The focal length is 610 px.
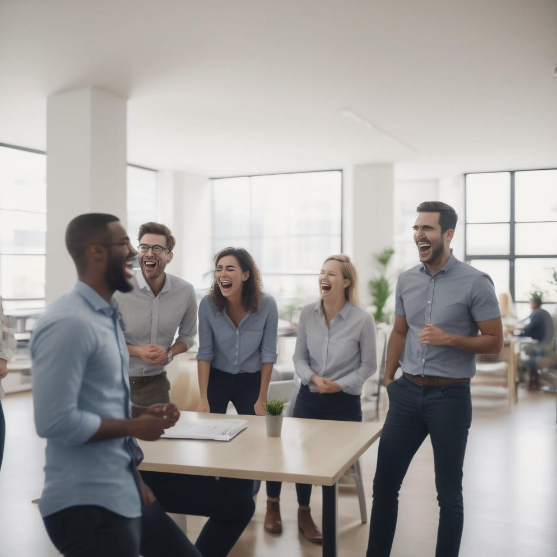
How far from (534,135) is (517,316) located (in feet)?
12.1

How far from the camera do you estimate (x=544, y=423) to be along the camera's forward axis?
6456 mm

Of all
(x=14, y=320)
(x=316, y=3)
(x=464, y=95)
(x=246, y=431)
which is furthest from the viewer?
(x=14, y=320)

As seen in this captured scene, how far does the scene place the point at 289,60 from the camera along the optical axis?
17.8ft

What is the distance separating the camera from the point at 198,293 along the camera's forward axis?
10.4 m

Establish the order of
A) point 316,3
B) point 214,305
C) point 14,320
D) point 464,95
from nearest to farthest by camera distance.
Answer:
point 214,305
point 316,3
point 464,95
point 14,320

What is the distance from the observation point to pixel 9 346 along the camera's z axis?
2.62 m

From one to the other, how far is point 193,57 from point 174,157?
4960 millimetres

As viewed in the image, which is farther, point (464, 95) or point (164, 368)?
point (464, 95)

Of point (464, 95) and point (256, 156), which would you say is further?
point (256, 156)

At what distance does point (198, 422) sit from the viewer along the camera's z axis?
2.70m

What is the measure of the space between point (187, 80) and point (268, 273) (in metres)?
6.49

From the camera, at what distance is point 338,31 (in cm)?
475

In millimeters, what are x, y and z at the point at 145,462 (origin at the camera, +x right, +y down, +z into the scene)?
(-475, 660, 2167)

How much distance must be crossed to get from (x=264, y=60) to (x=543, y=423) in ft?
15.3

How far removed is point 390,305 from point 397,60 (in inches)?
238

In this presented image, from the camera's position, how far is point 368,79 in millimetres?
5964

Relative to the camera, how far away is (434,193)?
12113 millimetres

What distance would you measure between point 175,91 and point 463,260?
22.6 feet

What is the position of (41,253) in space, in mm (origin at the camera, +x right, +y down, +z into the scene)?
(-3635, -382, 9254)

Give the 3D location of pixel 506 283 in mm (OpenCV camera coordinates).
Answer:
(4239, 89, 11289)

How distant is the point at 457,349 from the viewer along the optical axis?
104 inches

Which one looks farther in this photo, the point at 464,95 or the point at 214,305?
the point at 464,95
